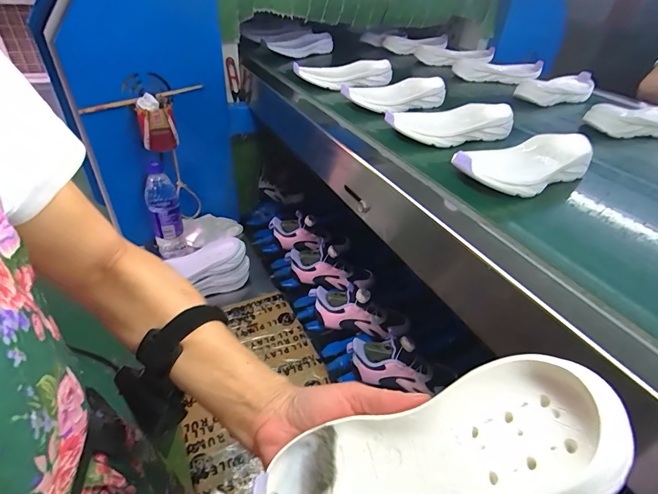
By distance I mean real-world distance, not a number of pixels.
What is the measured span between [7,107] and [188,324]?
193mm

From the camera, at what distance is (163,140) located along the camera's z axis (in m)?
0.724

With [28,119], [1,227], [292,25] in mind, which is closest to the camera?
[1,227]

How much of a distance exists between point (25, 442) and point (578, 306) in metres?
0.347

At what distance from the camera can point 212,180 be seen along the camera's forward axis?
0.888 m

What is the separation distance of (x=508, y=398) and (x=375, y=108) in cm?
50.9

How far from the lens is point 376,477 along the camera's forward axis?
0.757ft

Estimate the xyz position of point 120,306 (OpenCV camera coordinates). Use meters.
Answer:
(-0.183, 0.052, 0.329)

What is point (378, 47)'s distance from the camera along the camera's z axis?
1042mm

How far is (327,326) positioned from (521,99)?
1.903 ft

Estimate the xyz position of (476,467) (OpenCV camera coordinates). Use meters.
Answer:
(0.080, 0.119, 0.202)

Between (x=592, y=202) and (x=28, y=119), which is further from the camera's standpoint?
(x=592, y=202)

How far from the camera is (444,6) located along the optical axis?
96.8 centimetres

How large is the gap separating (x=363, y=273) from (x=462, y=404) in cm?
64.1

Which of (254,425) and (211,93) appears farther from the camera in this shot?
(211,93)

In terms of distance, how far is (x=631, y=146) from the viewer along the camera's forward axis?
1.958ft

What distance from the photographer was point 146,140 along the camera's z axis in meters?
0.722

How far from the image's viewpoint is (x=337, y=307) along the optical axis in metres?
0.739

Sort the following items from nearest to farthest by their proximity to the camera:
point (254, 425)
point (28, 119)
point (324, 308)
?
point (28, 119) → point (254, 425) → point (324, 308)

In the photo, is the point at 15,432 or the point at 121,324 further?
the point at 121,324

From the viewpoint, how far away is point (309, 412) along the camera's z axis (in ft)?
0.884

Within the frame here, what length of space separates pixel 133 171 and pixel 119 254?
0.505 metres

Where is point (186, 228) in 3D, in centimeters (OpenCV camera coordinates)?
(-33.9, -4.4, 89.0)
